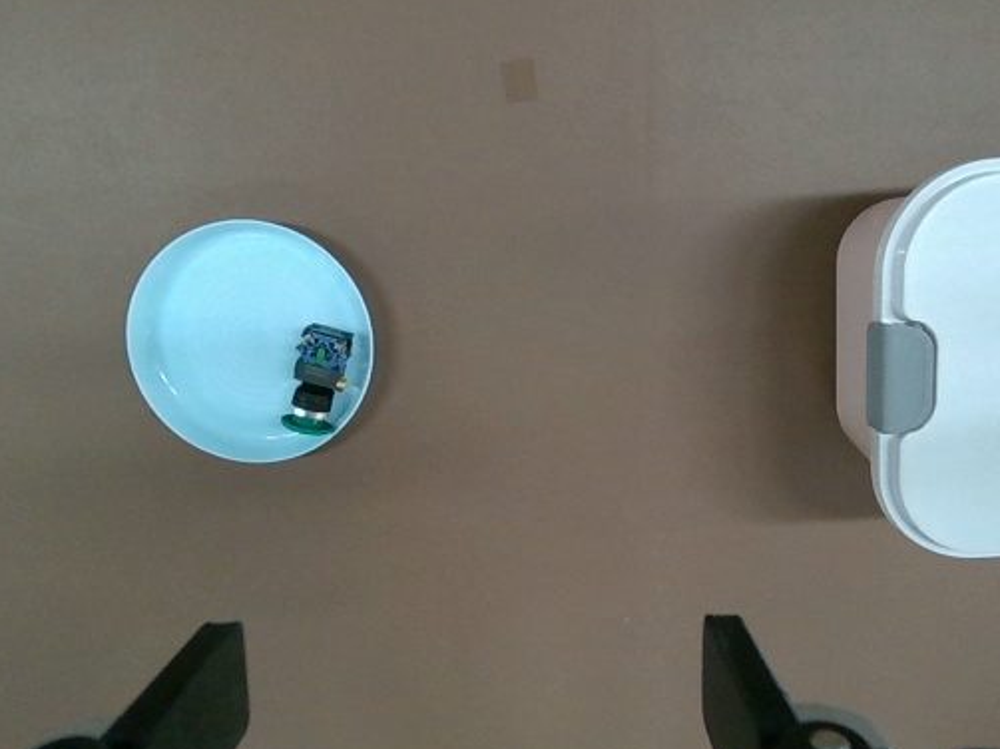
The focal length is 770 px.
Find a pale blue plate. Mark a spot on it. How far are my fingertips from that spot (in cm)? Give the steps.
Where the fingertips would meet: pixel (479, 631), depth: about 16.4 cm
Pale blue plate: pixel (228, 295), depth: about 58.2 cm
Ahead = object depth - fingertip depth = 58.2 - 16.4 = 41.8 cm
Right of the fingertips: about -21.6 cm
Down from the fingertips: about -9.5 cm
Total distance = sqrt(ahead^2 + right^2 + down^2) = sqrt(41.8^2 + (-21.6)^2 + (-9.5)^2) = 48.0 cm
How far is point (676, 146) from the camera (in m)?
0.561
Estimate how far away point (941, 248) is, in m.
0.421
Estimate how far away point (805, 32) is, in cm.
54.5
